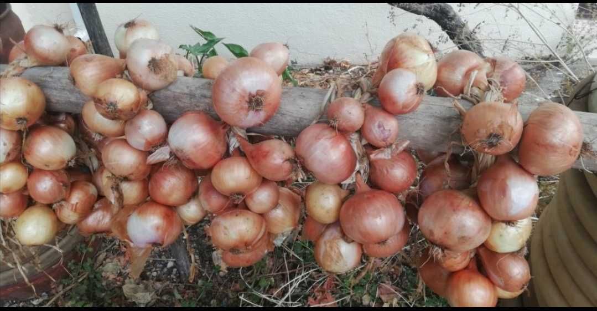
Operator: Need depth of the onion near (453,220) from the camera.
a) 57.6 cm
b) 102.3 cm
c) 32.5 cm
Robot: a)
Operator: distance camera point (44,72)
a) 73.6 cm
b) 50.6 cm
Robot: a)
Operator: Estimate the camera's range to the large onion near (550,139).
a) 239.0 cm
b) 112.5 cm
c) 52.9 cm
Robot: c)
